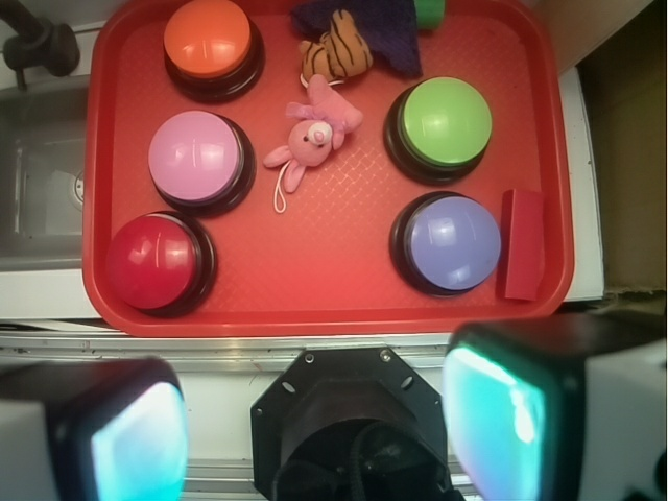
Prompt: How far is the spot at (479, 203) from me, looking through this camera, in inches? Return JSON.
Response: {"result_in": 10.2}

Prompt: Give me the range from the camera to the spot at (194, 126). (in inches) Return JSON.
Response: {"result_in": 10.1}

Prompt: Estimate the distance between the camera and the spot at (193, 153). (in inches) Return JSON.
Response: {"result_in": 10.0}

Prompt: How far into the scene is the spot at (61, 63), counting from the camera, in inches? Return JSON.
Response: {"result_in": 11.2}

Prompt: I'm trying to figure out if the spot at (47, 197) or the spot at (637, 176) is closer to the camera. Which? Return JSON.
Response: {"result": "spot at (637, 176)"}

